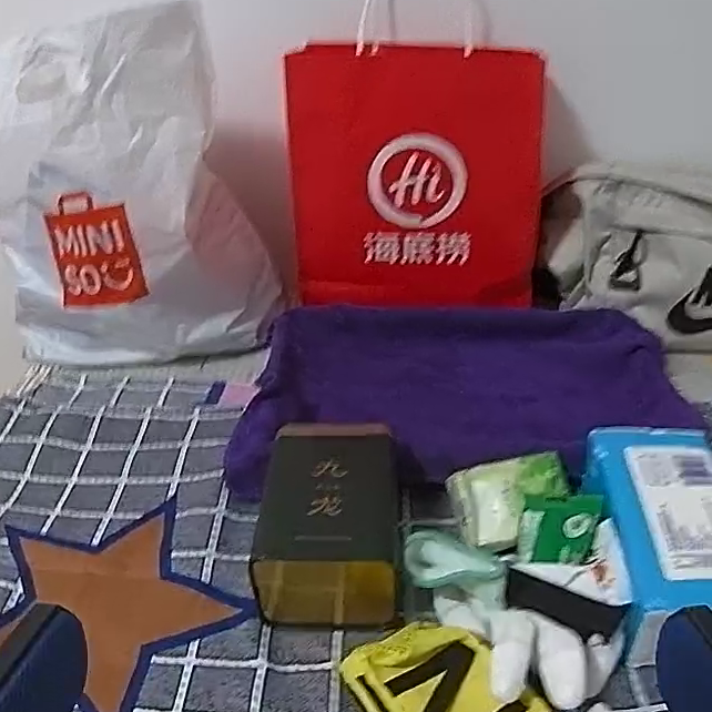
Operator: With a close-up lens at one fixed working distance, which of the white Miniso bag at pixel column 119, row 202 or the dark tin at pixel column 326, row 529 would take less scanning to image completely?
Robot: The dark tin.
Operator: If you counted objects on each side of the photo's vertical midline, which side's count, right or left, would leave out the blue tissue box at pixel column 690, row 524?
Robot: Left.
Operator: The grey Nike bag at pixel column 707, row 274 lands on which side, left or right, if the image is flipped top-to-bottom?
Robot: Right.
